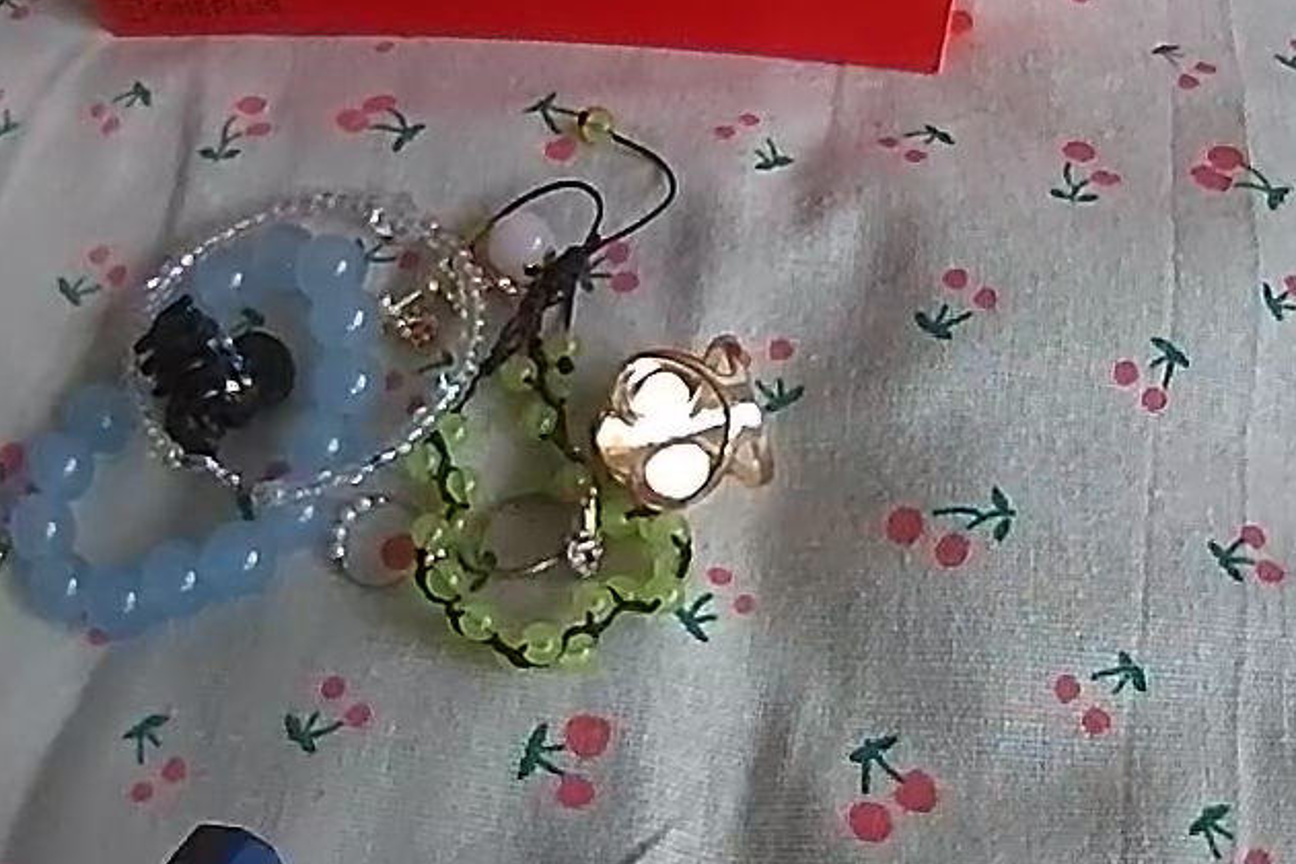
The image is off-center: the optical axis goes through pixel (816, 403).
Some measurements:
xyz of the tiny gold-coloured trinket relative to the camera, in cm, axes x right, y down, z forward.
(-2.3, -0.6, 19.2)

